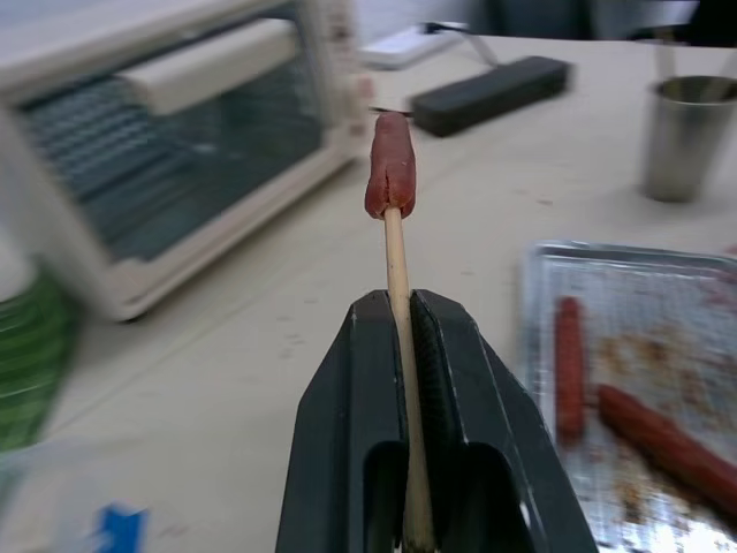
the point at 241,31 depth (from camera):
29.8 cm
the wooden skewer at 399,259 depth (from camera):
10.7 cm
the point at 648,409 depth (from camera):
21.3 cm
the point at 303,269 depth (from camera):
37.1 cm
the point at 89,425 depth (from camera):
28.2 cm
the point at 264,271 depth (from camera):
37.8 cm
